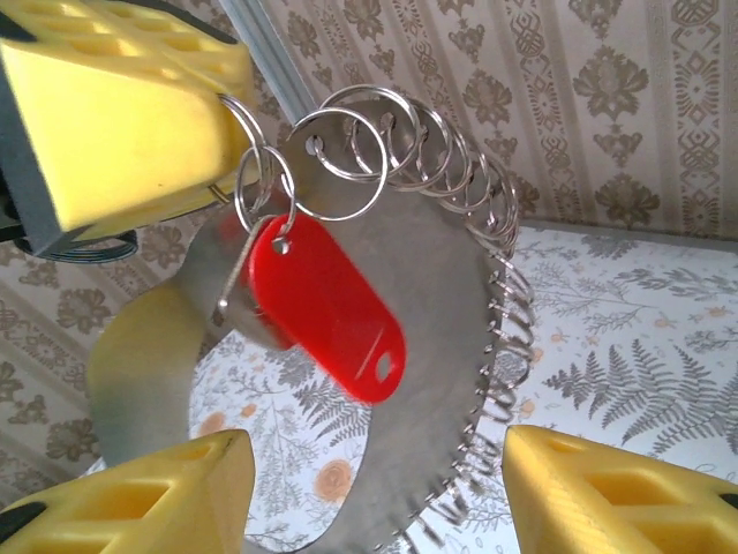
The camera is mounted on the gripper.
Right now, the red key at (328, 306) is 3.2 cm from the gripper tips.
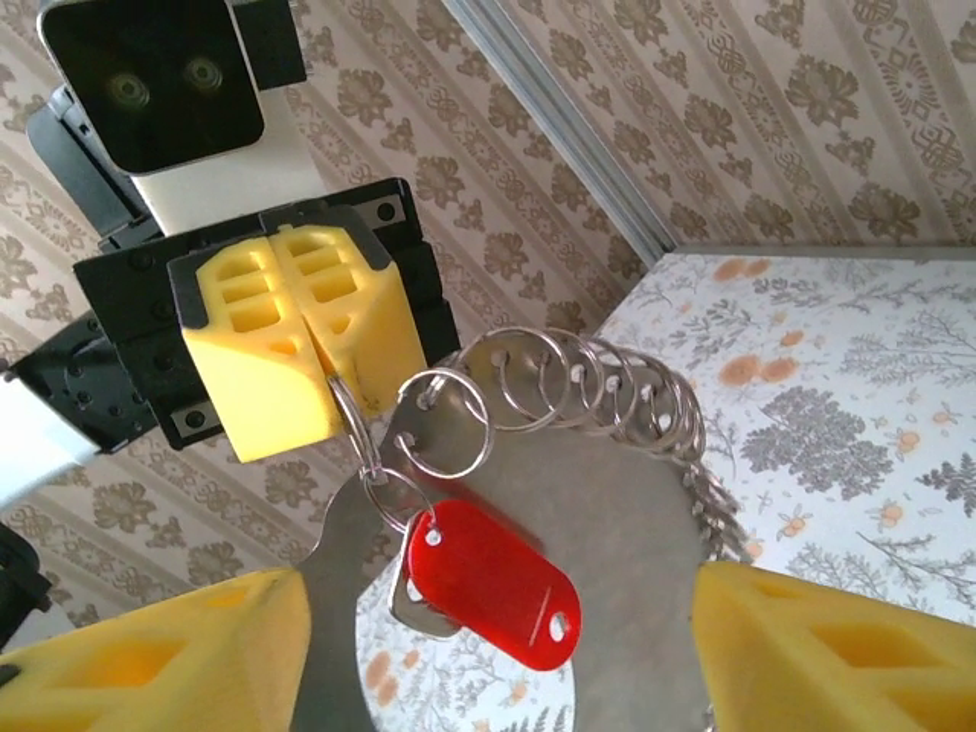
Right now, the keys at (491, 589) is 5.2 cm from the gripper tips.
